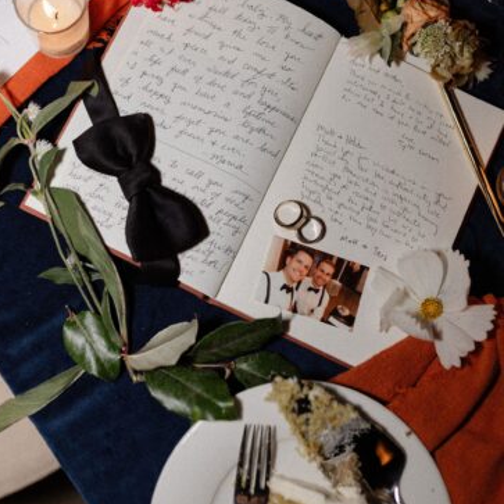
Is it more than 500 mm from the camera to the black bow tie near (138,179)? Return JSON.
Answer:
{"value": true}
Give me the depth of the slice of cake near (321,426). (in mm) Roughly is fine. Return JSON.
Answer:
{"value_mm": 664}
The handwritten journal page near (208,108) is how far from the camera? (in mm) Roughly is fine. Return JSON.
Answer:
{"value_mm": 735}
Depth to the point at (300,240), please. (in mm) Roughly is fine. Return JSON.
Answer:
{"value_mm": 719}
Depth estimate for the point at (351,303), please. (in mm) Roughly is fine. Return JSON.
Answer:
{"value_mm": 713}
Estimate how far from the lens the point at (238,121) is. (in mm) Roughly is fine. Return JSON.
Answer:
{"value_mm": 734}
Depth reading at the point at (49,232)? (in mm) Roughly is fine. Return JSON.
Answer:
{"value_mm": 721}
